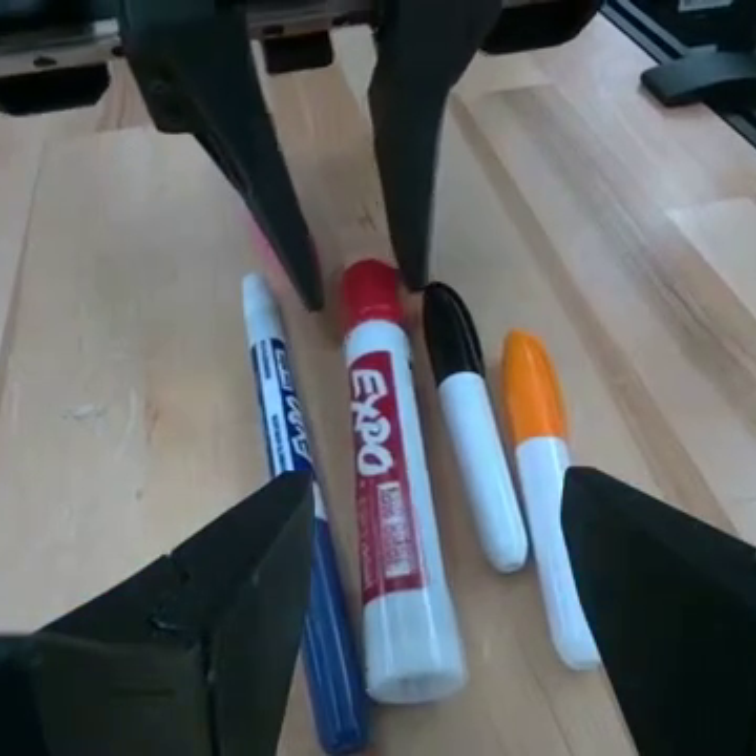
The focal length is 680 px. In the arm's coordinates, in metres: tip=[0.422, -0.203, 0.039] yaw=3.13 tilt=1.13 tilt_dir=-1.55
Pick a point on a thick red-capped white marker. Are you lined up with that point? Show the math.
Thick red-capped white marker: pixel (389, 523)
Spot straight below the gripper: (447, 591)
Error right in the picture ≈ -0.011 m
Error up in the picture ≈ 0.015 m
Picture right, in the arm's axes = (cos(yaw), sin(yaw)) = (cos(3.13), sin(3.13)) = (-1.000, 0.012)
Picture up, in the arm's axes = (-sin(yaw), cos(yaw)) = (-0.012, -1.000)
Move = error right × picture right + error up × picture up = -0.011 × (-1.000, 0.012) + 0.015 × (-0.012, -1.000) = (0.011, -0.015) m
New position = tip + move = (0.422, -0.203) + (0.011, -0.015) = (0.433, -0.218) m
Distance to move = √(0.011² + (-0.015)²) = 0.019 m
Lined up (within 0.02 m)? 0.019 < 0.02, so yes
